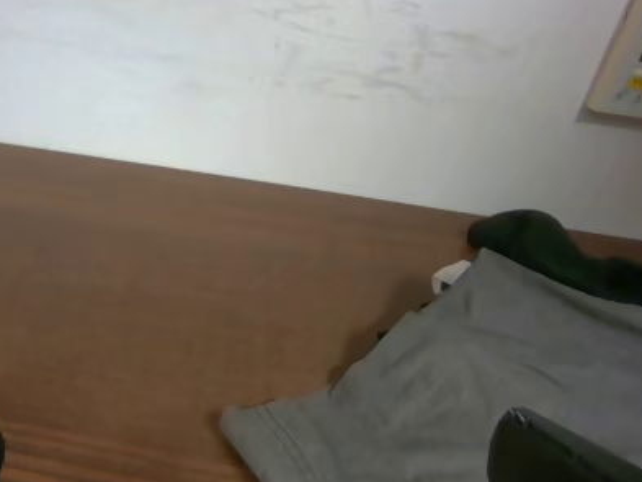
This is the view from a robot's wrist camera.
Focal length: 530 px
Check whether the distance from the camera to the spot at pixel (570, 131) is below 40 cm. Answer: No
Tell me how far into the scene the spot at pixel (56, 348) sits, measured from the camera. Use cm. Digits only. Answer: 32.6
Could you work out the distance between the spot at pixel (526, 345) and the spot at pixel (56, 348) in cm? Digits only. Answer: 30.6
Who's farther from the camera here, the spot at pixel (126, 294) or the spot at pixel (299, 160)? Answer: spot at pixel (299, 160)
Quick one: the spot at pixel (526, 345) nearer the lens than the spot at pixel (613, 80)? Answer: Yes
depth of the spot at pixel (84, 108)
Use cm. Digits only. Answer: 57.3
